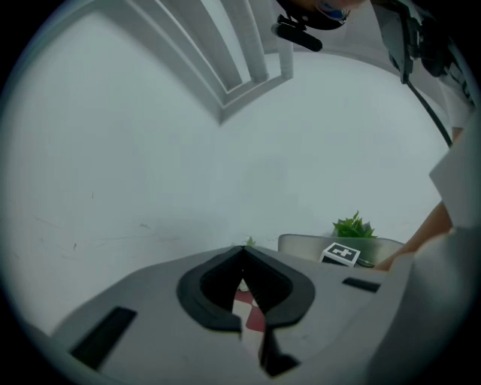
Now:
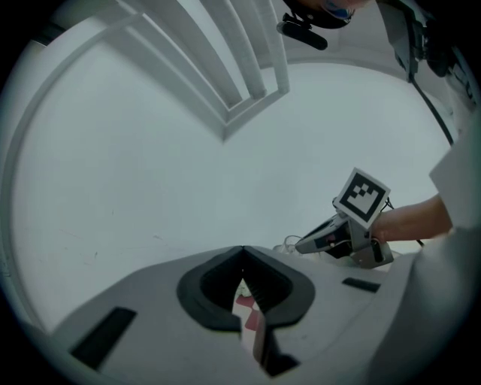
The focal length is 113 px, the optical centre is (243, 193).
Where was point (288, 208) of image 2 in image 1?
[288, 197]
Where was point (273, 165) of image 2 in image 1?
[274, 150]
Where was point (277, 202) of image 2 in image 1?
[277, 190]
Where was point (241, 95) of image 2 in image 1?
[241, 77]
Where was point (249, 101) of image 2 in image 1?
[249, 84]
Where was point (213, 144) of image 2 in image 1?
[208, 126]
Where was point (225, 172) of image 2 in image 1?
[221, 157]
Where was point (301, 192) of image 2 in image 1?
[302, 180]
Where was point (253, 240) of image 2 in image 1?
[250, 230]
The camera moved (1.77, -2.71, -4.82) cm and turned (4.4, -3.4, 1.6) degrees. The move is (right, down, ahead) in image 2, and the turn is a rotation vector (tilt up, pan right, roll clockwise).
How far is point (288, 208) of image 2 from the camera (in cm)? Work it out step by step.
Same point in image 1: (288, 197)
Lens distortion: small
Without the rotation = (288, 197) rotated by (-4.4, 3.4, -1.6) degrees = (296, 205)
Disparity in x = 296 - 288 = 8 px, too small to triangulate
Depth by eye ≈ 56.2 cm
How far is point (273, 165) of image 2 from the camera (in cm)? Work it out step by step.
Same point in image 1: (274, 150)
Lens distortion: small
Without the rotation = (274, 150) rotated by (-4.4, 3.4, -1.6) degrees = (279, 158)
Disparity in y = 158 - 165 = -7 px, too small to triangulate
Depth by eye ≈ 61.9 cm
